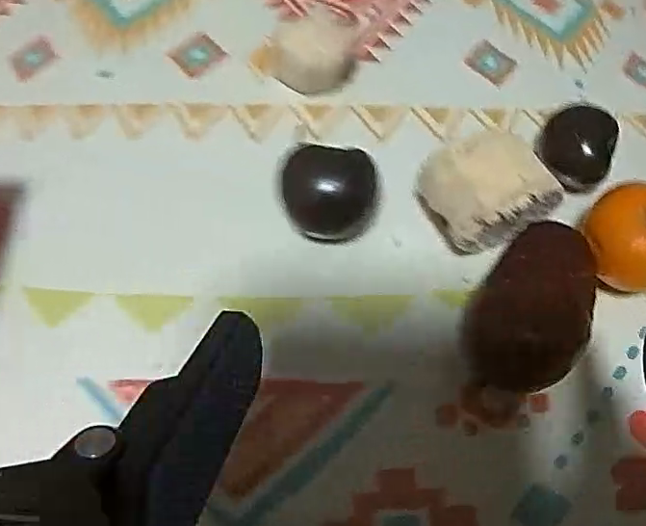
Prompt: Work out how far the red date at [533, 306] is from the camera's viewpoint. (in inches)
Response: 5.2

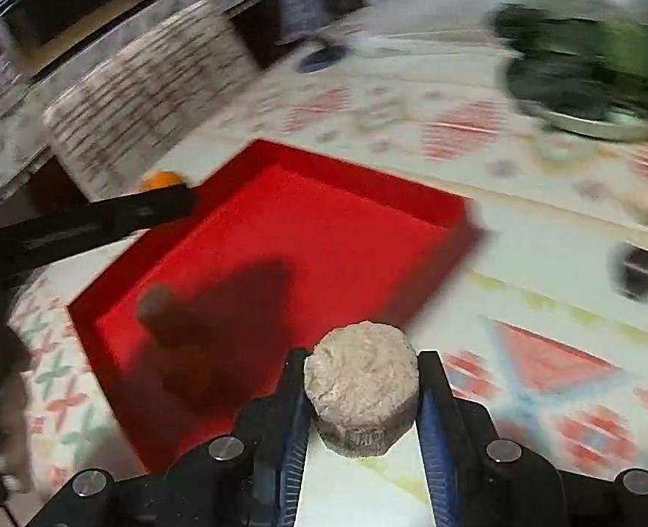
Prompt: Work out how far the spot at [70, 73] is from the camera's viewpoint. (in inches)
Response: 42.7

